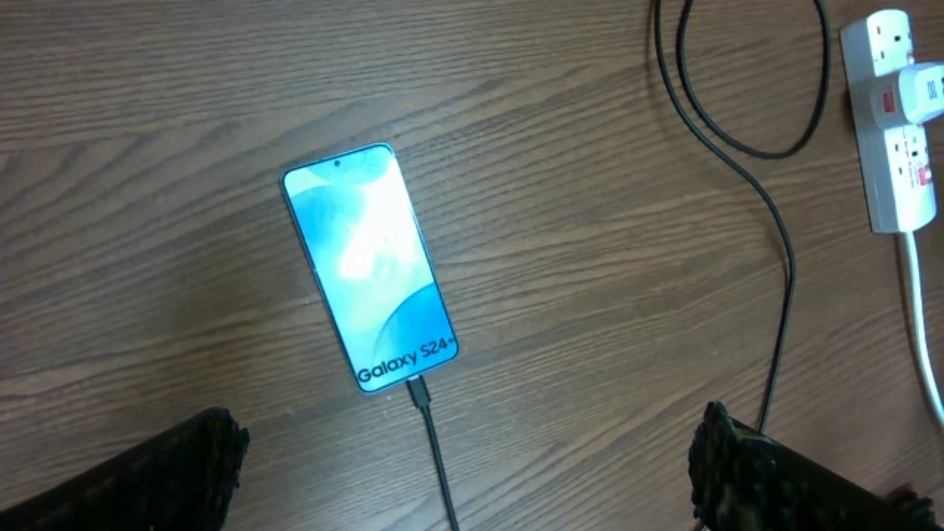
grip width for the phone: 7.4 centimetres
est. length of the phone: 15.6 centimetres
estimated 3D distance, the phone @ (345,191) to the socket strip @ (876,37): 49.0 centimetres
